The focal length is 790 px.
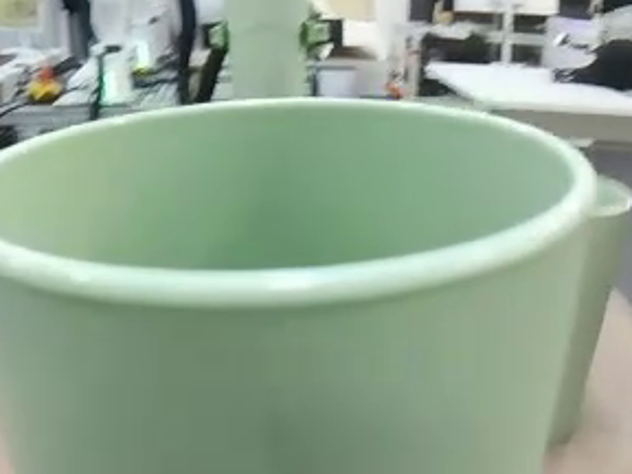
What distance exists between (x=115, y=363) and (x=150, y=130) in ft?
0.219

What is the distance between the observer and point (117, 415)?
0.068 meters

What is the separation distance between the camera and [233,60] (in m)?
0.758

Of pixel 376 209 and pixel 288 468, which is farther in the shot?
pixel 376 209

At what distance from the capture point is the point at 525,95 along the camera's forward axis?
184.2cm

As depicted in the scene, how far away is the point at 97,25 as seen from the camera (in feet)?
7.352

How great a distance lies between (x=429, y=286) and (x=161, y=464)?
0.029 metres

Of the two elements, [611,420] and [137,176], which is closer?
[137,176]

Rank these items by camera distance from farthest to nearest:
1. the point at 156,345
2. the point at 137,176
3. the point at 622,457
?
the point at 622,457, the point at 137,176, the point at 156,345

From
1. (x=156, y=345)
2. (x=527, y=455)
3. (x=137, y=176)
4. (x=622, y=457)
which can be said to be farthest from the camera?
(x=622, y=457)

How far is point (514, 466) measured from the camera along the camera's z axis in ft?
0.275

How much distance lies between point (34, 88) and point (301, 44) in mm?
1803

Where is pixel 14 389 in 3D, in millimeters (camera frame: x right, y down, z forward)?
(-30, 16, 75)

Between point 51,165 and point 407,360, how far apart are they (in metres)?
0.068

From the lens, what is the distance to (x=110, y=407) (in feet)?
0.224

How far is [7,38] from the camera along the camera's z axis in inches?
123.08

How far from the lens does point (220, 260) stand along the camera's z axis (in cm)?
13.4

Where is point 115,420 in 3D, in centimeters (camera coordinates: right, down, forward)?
(-1.8, 1.7, 6.9)

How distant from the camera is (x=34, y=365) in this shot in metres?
0.071

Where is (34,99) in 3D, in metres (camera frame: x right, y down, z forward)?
(-0.867, -0.429, 2.305)

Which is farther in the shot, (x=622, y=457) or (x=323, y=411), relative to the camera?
(x=622, y=457)

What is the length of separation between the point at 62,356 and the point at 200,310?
0.051 ft
